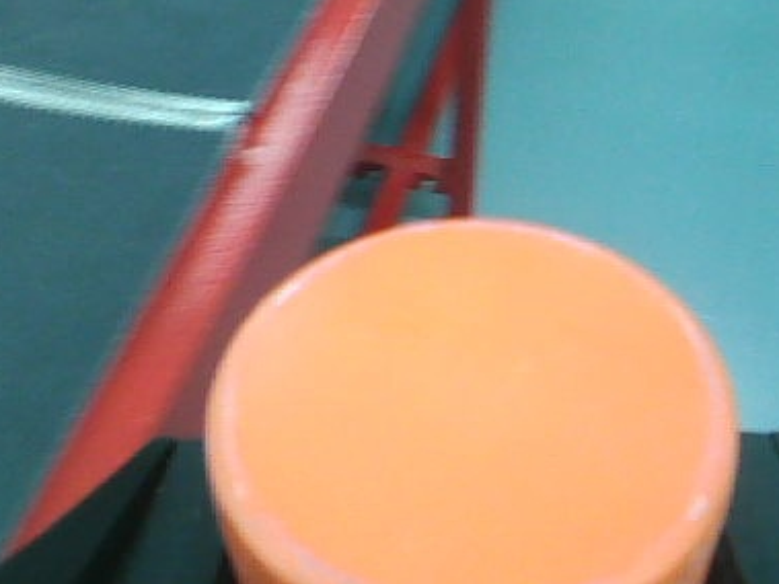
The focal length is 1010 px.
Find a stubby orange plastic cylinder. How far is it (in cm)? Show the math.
Location: (471, 436)
Opposite edges: (212, 485), (730, 485)
Size in pixels = 730 - 212 = 518 px
Actual size ≈ 4.6 cm
Depth = focal length * actual size / size in pixels = 1010 * 4.6 / 518 = 9.0 cm
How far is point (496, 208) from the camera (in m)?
1.738
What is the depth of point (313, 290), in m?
0.111
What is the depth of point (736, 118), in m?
1.855
